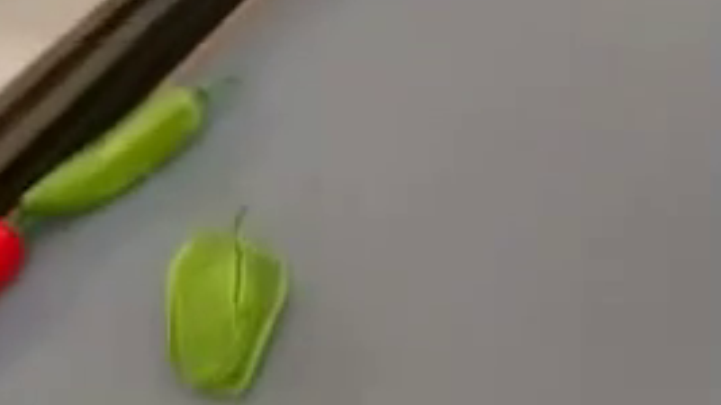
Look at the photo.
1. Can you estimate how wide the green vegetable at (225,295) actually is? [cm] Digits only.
2.7
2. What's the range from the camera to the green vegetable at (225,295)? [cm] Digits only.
20.7
